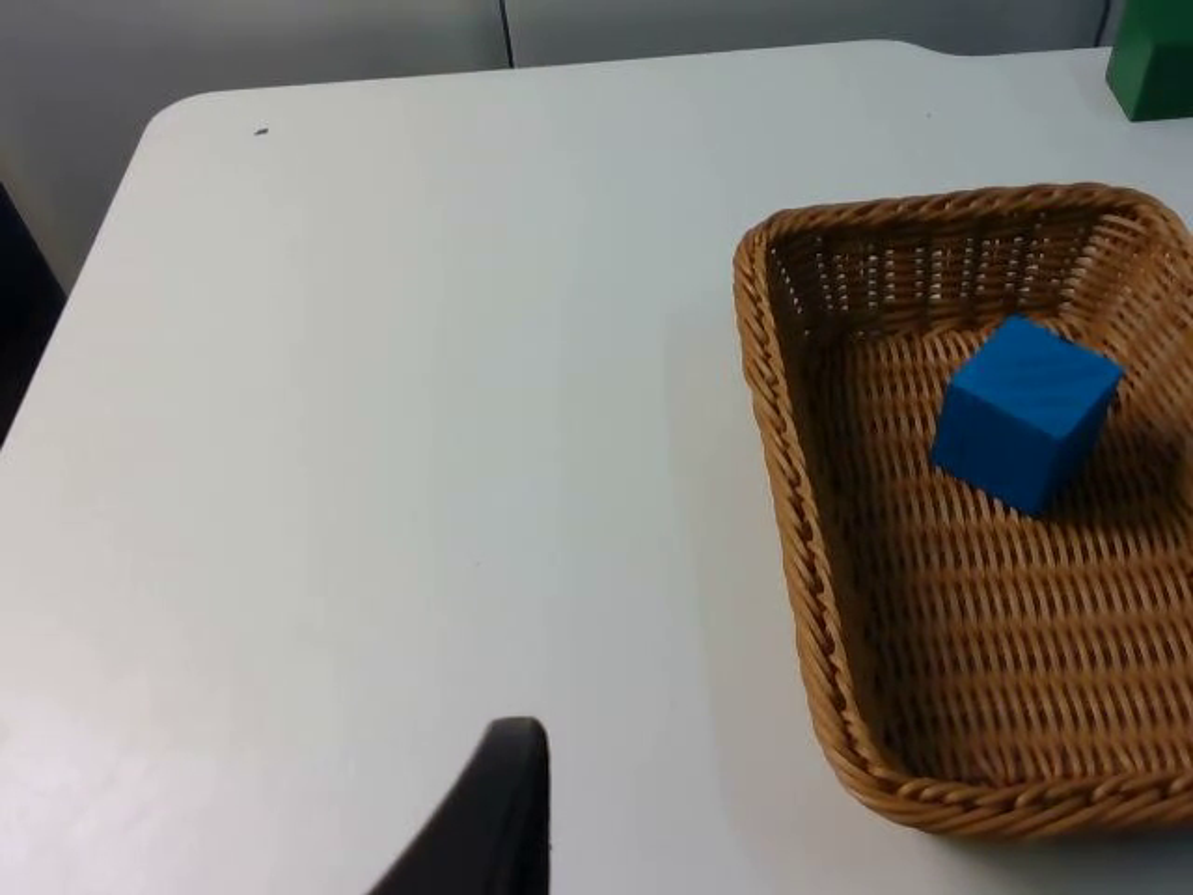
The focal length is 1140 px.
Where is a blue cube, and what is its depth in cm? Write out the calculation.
Position in the image: (1024, 413)
Endpoints: (983, 490), (1060, 336)
Apparent span = sqrt((1060 - 983)**2 + (490 - 336)**2) = 172 px
Actual span ~ 6.9 cm
Depth = focal length * actual span / apparent span = 1140 * 6.9 / 172 = 45.7 cm
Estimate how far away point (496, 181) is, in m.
0.681
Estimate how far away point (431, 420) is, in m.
0.554
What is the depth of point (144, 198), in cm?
69.9
